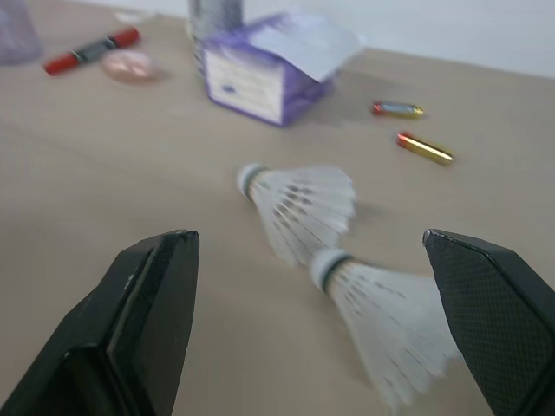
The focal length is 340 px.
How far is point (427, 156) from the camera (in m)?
0.293
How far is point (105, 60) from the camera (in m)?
0.402
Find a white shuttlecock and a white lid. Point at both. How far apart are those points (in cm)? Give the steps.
White shuttlecock: at (305, 204), depth ≈ 20.2 cm
White lid: at (328, 257), depth ≈ 18.2 cm
Difference in the image plane ≈ 3.1 cm
Depth difference = 20.2 − 18.2 = 2.0 cm
Straight-line distance = √(difference in the image plane² + depth difference²) = √(3.1² + 2.0²) = 3.7 cm
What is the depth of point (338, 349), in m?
0.166
